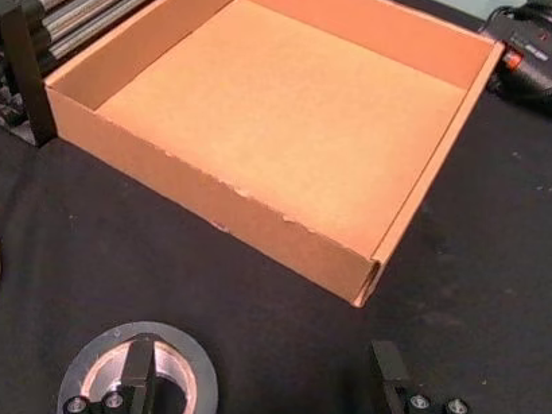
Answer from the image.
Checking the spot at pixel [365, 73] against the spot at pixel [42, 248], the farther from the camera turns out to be the spot at pixel [365, 73].
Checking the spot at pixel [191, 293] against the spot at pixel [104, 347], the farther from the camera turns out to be the spot at pixel [191, 293].
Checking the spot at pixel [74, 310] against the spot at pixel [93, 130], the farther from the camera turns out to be the spot at pixel [93, 130].
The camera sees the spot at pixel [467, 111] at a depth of 0.293 m.
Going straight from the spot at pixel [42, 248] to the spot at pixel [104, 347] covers 0.074 m.
